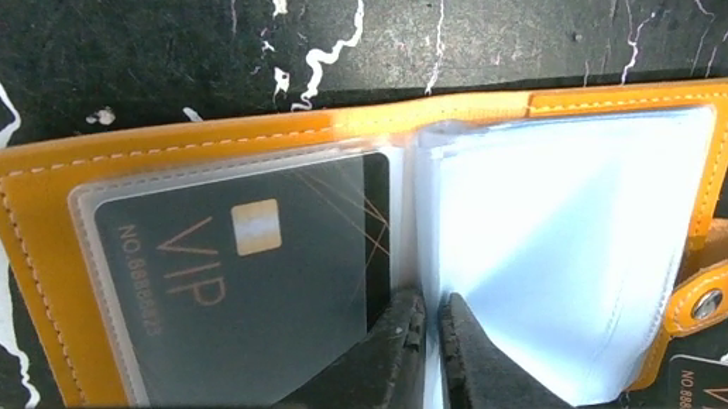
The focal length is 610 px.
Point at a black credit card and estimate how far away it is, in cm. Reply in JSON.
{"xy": [246, 258], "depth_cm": 12.2}
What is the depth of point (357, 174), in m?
0.12
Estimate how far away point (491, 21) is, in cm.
12.2
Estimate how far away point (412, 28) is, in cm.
11.8
